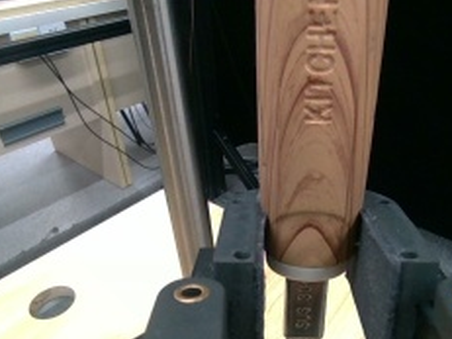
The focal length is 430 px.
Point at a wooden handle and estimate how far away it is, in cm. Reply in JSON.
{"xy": [319, 2], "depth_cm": 7.6}
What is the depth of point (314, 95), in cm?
8.2
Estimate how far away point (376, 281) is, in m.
0.084
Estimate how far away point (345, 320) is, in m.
0.446
